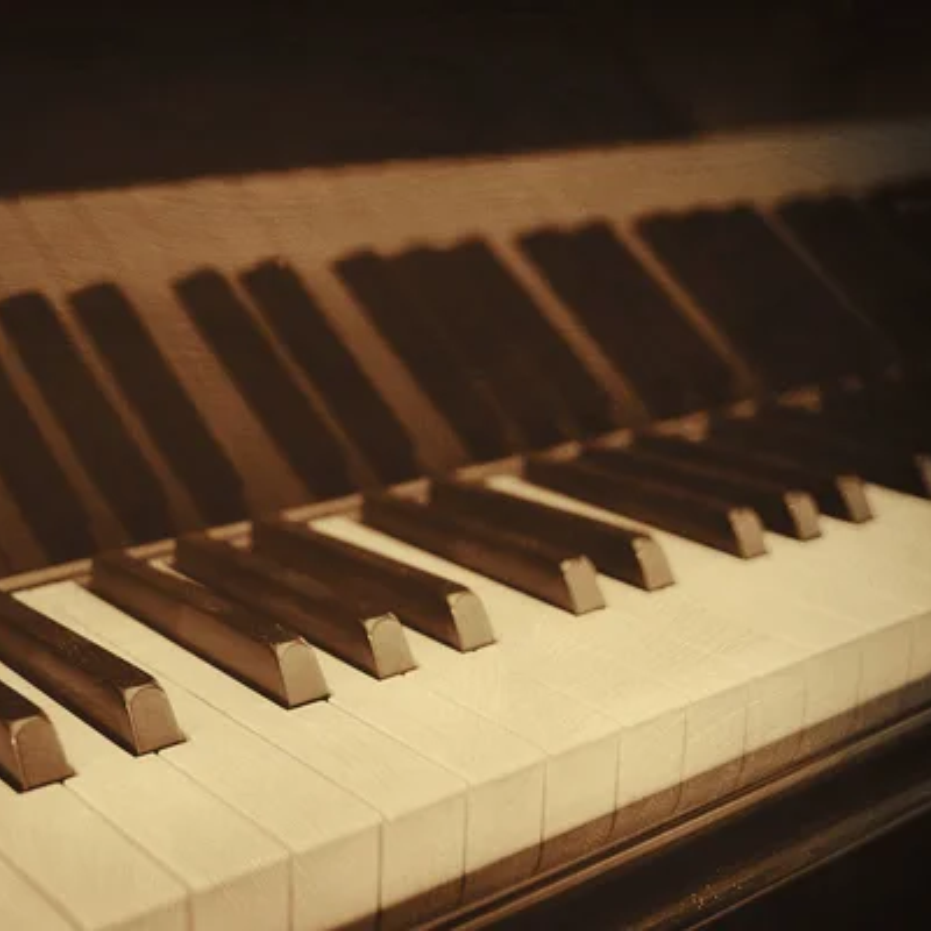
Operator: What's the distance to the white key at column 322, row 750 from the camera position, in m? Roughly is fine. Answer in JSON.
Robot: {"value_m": 0.52}
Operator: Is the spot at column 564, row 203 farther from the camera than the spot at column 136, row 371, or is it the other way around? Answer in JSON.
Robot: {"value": "spot at column 564, row 203"}
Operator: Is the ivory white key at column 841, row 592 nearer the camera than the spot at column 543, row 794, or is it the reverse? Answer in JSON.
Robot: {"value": "spot at column 543, row 794"}
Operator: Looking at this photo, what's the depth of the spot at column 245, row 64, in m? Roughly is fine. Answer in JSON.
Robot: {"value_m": 0.68}
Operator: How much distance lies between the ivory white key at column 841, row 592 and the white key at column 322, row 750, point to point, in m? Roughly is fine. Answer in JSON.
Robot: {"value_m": 0.18}
